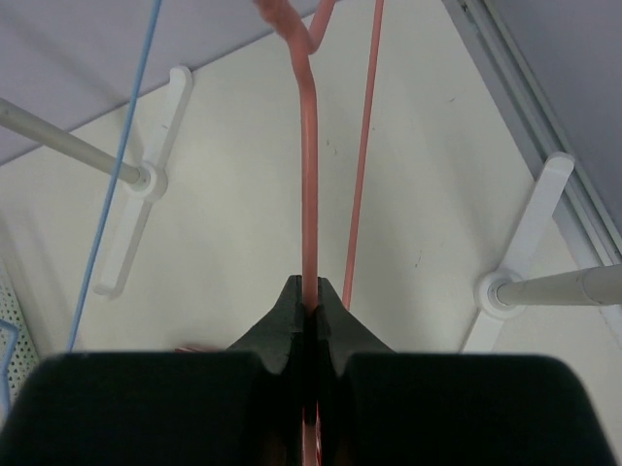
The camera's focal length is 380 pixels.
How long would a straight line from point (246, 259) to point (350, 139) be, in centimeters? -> 22.4 centimeters.
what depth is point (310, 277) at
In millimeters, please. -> 121 millimeters.
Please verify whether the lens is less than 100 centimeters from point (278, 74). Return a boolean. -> True
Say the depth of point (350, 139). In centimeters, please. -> 53.5 centimeters.
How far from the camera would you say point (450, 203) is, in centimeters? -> 49.6 centimeters.
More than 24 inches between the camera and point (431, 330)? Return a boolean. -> False
